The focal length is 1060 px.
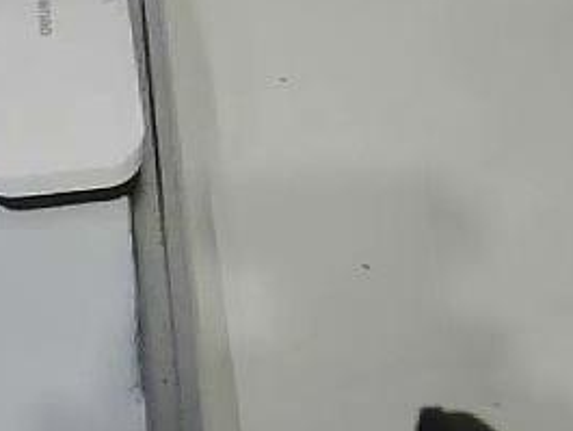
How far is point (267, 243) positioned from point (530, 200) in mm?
99

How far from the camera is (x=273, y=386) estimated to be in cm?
34.6

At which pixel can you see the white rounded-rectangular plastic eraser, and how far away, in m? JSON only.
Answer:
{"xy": [50, 57], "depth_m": 0.389}

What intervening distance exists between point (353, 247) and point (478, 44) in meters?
0.118

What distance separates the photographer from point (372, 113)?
421 mm

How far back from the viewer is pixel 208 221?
0.382 metres

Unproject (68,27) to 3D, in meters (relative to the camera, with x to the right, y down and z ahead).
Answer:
(-0.083, -0.072, 0.402)

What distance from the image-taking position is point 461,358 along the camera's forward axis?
0.359 metres

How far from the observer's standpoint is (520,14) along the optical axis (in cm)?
46.2

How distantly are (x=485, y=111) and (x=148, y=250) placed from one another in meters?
0.148

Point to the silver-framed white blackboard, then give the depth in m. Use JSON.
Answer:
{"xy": [169, 429], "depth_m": 0.321}

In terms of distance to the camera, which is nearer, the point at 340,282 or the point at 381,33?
the point at 340,282

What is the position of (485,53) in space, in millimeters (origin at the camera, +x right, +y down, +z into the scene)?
(79, -65, 447)

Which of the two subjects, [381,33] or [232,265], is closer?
[232,265]

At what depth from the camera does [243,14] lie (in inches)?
17.64

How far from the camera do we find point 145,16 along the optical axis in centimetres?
44.0

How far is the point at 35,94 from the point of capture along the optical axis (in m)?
0.378

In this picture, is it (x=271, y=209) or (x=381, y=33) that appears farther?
(x=381, y=33)
